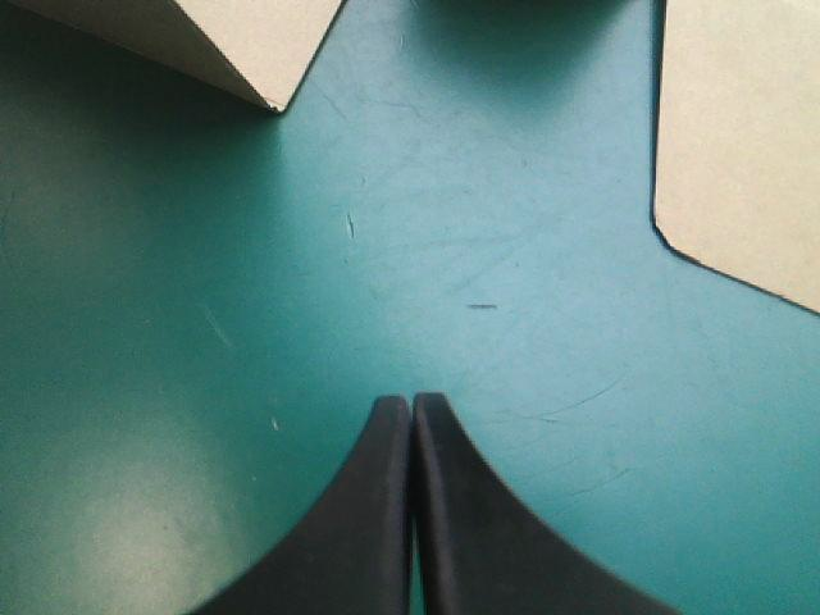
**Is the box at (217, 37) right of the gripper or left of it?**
left

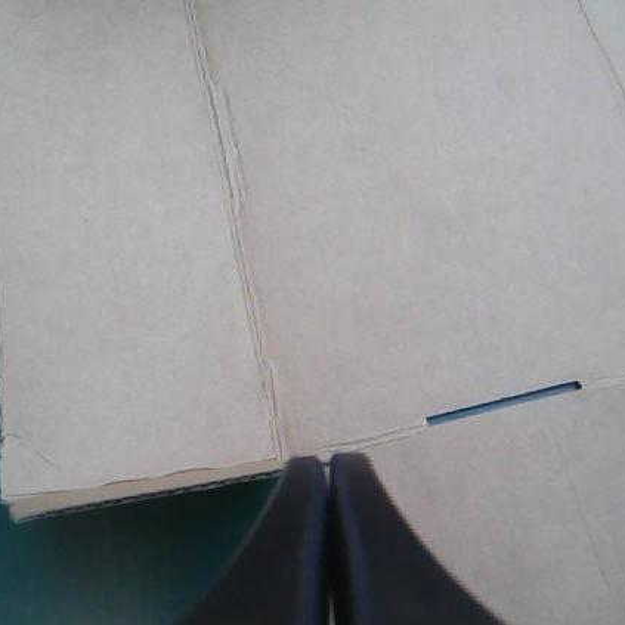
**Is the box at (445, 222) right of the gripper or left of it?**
right

